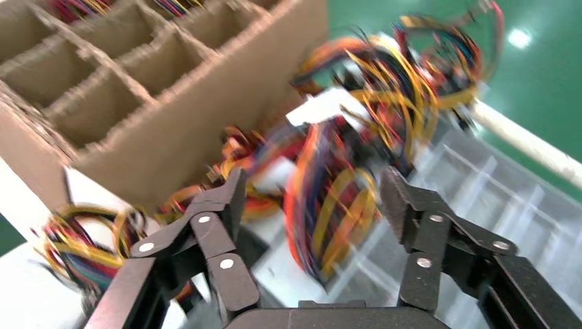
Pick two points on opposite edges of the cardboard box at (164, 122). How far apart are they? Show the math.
Physical span: about 23.9 cm
Opposite edges: (164, 16), (164, 199)
Apparent span = 199 - 16 = 183 px
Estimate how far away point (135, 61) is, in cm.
35.6
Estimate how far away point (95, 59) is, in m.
0.360
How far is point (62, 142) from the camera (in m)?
0.288
